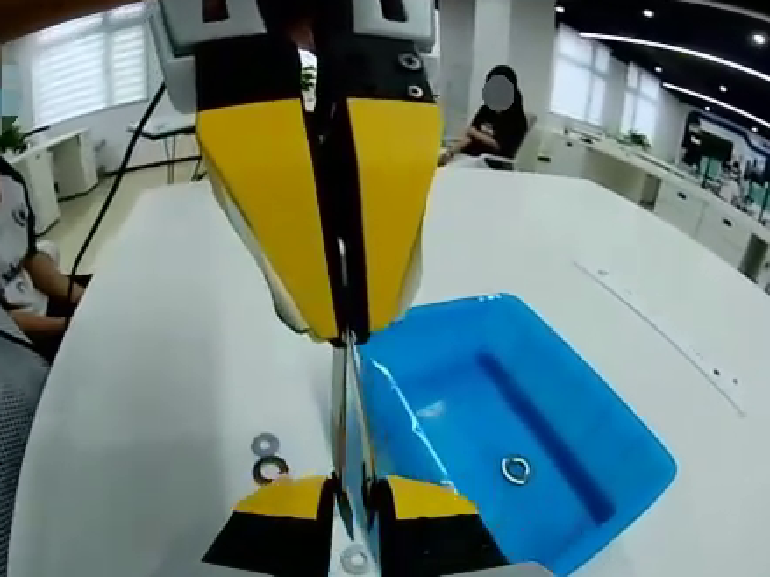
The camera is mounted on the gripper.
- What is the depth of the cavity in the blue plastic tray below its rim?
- 4.9cm
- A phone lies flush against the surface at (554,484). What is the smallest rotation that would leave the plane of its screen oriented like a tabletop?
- 0 degrees
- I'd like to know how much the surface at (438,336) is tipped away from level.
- 88 degrees
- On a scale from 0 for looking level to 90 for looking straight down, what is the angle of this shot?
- 32 degrees
